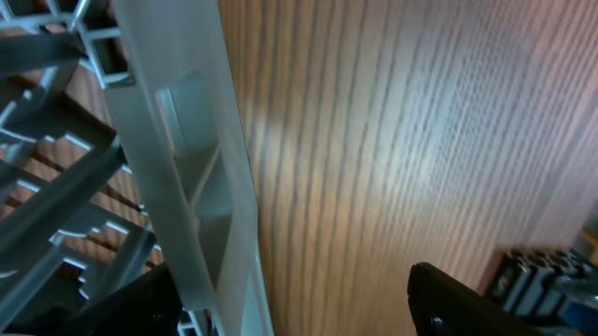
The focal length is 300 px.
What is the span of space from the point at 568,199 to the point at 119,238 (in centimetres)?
31.8

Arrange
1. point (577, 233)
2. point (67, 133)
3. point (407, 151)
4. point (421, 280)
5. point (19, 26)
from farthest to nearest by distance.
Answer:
point (577, 233) → point (407, 151) → point (67, 133) → point (19, 26) → point (421, 280)

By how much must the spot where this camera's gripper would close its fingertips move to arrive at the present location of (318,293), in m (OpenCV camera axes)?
(0.017, 0.063, 0.139)

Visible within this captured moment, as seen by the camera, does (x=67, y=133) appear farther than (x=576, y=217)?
No

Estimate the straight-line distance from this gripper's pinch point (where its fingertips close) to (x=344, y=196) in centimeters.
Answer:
11.1

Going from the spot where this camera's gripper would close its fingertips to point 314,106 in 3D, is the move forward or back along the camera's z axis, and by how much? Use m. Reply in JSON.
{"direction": "forward", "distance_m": 0.077}

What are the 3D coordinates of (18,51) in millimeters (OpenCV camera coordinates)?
(-118, -49, 127)

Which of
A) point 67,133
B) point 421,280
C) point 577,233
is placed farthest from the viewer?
point 577,233

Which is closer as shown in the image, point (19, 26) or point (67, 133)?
point (19, 26)

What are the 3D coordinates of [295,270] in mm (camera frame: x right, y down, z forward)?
(0, 76, 221)

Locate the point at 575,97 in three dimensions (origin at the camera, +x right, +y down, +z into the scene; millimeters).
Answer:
(176, -44, 189)

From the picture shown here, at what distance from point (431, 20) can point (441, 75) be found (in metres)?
0.031

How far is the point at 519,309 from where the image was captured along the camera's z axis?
24.1cm

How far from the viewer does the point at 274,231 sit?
205 millimetres

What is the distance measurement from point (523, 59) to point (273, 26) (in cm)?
14.6

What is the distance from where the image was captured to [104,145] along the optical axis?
0.164 meters

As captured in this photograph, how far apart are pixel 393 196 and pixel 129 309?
173 mm

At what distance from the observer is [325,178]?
192mm

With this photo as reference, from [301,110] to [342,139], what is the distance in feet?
0.102

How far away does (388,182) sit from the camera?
0.199m

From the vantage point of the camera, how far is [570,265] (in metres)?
0.233

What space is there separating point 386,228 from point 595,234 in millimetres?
179

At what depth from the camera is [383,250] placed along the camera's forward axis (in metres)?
0.224

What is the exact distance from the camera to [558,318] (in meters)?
0.248

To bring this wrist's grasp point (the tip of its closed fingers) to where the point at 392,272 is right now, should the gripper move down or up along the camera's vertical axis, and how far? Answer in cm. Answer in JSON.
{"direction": "down", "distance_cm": 4.7}

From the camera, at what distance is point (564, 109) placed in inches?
7.56
